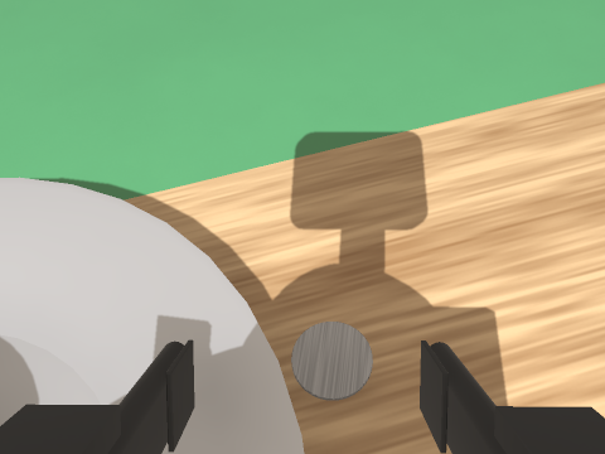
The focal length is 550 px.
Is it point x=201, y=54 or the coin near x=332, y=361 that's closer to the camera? The coin near x=332, y=361.
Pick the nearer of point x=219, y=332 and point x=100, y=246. Point x=219, y=332.
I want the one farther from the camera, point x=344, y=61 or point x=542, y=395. Point x=344, y=61.
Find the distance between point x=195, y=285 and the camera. About 164 millimeters.
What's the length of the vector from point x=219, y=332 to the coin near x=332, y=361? About 37 millimeters.
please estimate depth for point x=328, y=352 About 170 millimeters.
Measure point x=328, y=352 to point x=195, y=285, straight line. About 46 millimeters.
